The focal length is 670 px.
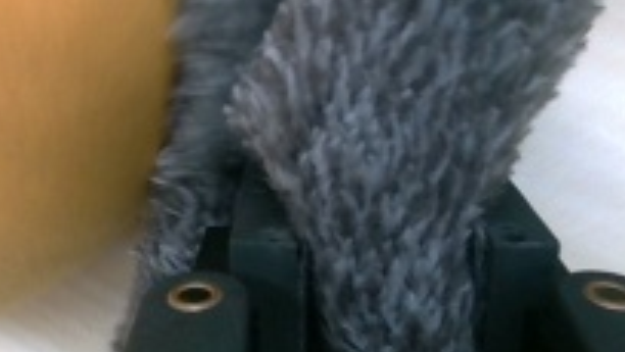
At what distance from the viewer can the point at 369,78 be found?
7.3 centimetres

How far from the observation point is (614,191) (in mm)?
157

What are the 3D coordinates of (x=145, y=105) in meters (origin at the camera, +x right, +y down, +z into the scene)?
(-0.024, -0.010, 0.095)

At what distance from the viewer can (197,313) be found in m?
0.069

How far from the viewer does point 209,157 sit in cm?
9.5

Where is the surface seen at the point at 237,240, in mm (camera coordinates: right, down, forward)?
(-9, 7, 76)

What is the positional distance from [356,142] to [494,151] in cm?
1.6

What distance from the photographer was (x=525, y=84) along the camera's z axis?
7.3 cm

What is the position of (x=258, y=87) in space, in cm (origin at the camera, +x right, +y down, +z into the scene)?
(-0.6, -1.1, 7.9)

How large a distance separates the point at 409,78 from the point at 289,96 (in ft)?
0.045

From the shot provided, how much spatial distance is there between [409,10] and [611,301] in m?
0.039

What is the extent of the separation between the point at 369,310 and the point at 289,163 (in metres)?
0.019

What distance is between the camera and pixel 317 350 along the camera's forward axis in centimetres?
8.4

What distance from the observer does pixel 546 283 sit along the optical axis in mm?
76

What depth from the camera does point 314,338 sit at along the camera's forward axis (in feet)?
0.273

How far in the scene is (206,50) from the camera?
0.300 ft

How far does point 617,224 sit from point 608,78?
0.118 feet
